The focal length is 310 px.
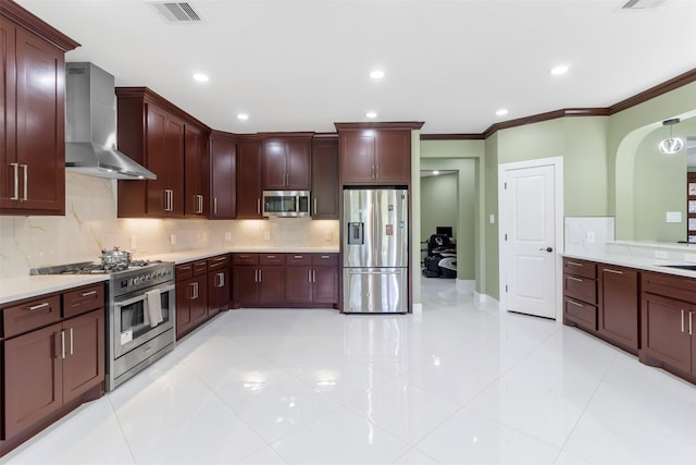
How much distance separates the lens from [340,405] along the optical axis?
7.25 feet

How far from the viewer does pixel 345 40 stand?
2.41m

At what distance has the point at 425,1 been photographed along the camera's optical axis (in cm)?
199

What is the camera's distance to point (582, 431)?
1917 mm

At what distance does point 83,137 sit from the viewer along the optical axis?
2770mm

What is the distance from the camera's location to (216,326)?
4004 millimetres

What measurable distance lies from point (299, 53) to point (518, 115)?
3072mm

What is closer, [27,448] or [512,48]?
[27,448]

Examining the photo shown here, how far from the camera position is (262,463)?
1.68 m

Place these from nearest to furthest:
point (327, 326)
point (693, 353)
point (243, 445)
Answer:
point (243, 445) → point (693, 353) → point (327, 326)

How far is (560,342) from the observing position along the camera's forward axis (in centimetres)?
338

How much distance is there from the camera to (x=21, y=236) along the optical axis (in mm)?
2426

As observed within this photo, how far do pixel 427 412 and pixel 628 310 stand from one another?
7.73ft

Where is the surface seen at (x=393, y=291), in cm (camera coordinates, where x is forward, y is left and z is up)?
(439, -63, -82)

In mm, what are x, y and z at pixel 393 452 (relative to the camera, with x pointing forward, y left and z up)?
(1755, -252, -1227)

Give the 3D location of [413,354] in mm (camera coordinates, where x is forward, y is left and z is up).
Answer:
(3068, -642, -1189)

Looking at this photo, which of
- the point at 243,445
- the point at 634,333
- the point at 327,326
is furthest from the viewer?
the point at 327,326

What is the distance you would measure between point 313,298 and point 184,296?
178 cm

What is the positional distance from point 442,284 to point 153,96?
5.78m

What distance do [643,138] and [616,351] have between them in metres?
2.62

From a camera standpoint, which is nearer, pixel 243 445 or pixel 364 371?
pixel 243 445

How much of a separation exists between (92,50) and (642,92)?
537 centimetres

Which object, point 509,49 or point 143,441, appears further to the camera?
point 509,49
